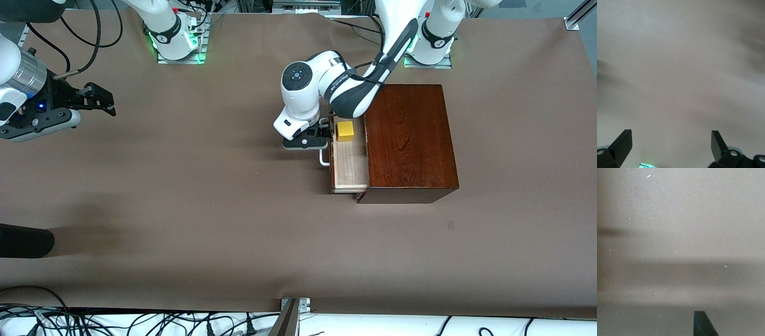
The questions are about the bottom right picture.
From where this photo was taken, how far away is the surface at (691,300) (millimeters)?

About 286 mm from the camera.

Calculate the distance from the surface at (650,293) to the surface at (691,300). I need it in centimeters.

approx 5.3 cm

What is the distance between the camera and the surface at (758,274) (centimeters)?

The depth is 28.7 cm.

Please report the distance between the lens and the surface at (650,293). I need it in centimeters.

I'd say 27.9 cm.

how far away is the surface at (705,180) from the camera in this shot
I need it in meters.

0.262 m or so.

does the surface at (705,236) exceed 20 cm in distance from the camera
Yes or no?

yes

